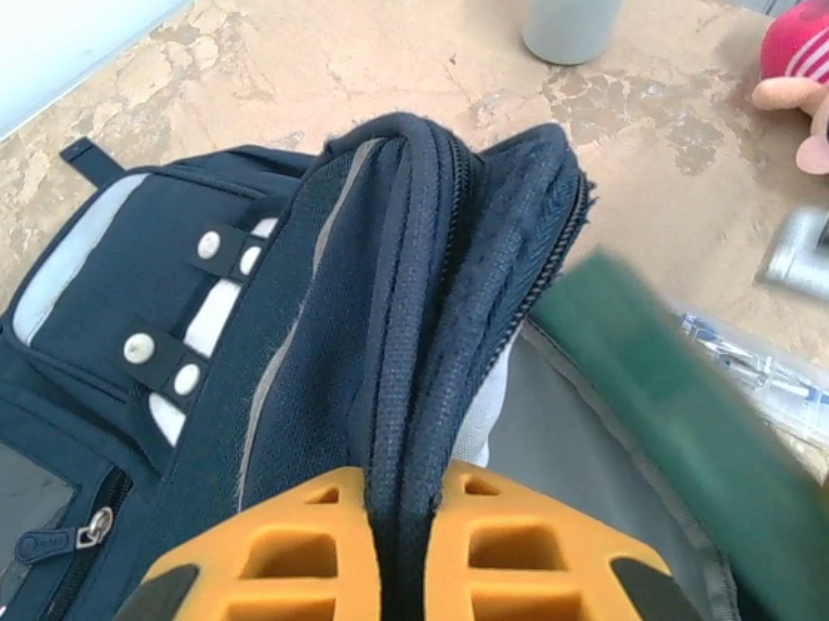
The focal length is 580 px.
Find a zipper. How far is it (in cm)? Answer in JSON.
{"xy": [80, 541], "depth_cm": 29.3}
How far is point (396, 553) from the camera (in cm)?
7.3
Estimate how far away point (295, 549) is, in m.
0.072
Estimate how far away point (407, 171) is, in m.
0.095
